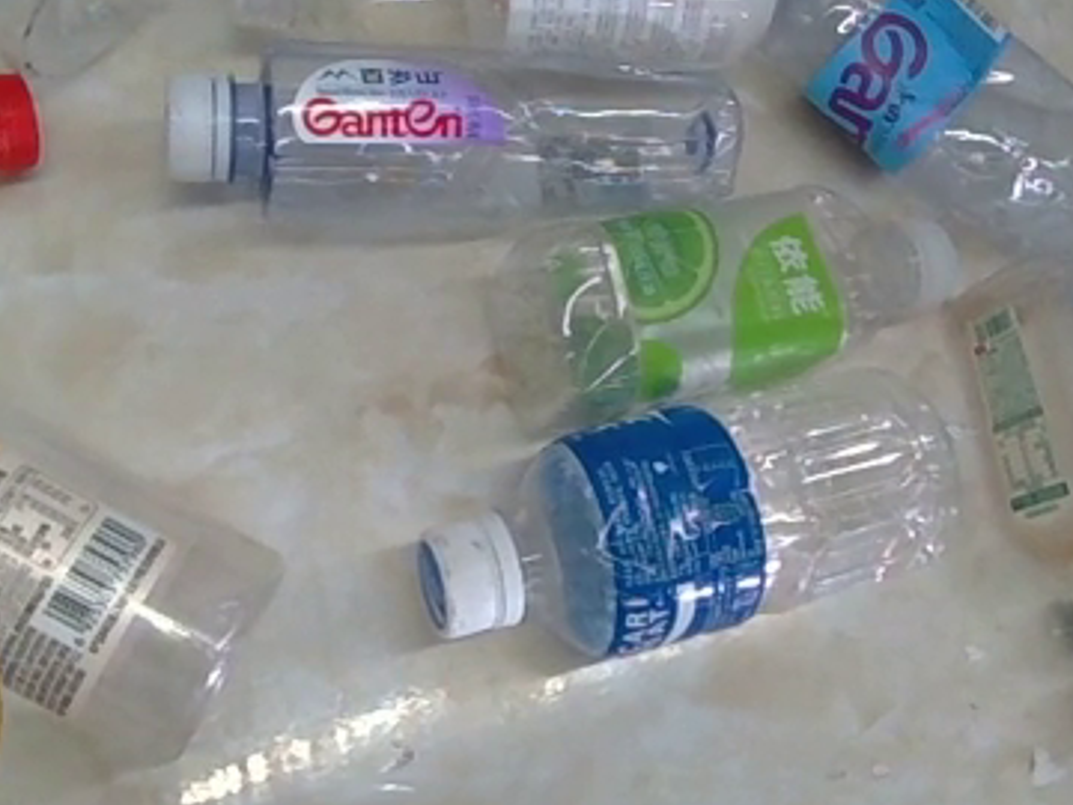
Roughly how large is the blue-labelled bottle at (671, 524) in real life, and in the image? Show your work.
True span ≈ 16.4 cm
Edge pixels: (424, 599), (949, 441)
Apparent span = √((949 − 424)² + (599 − 441)²) = 548 px
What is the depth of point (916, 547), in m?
0.36
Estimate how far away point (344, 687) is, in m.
0.33
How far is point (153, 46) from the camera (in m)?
0.39
